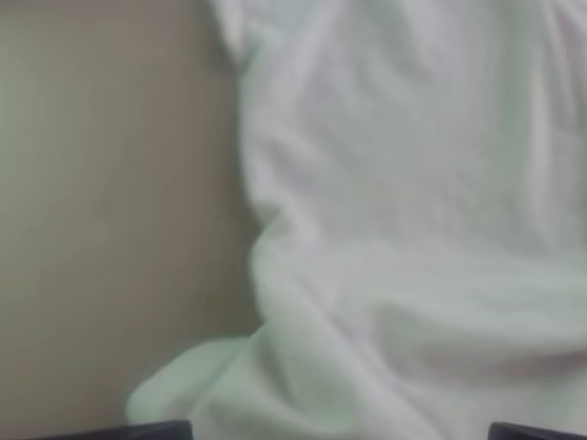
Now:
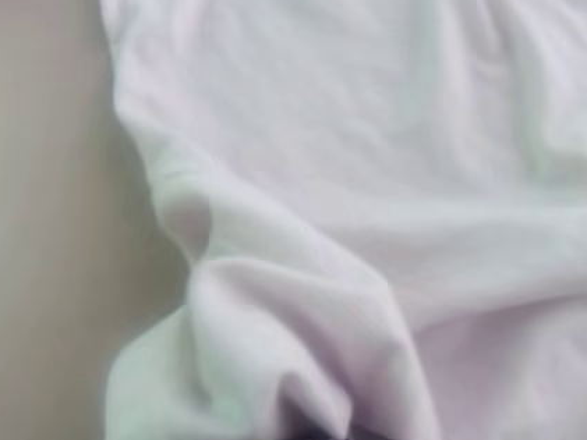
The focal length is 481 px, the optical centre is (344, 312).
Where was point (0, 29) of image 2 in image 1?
[105, 36]
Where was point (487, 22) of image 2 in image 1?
[566, 94]
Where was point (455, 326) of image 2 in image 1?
[525, 364]
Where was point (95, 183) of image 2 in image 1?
[217, 207]
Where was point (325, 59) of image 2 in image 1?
[430, 117]
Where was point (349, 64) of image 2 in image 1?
[450, 125]
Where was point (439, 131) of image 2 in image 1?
[523, 195]
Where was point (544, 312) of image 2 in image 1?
out of view
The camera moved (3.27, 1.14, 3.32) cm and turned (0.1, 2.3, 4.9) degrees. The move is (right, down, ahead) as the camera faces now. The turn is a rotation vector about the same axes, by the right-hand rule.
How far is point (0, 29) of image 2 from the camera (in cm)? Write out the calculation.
Match in image 1: (105, 36)
Lens distortion: too large to triangulate
Estimated depth ≈ 18.3 cm
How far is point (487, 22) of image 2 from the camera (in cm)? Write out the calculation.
Match in image 1: (566, 94)
Lens distortion: too large to triangulate
Estimated depth ≈ 19.1 cm
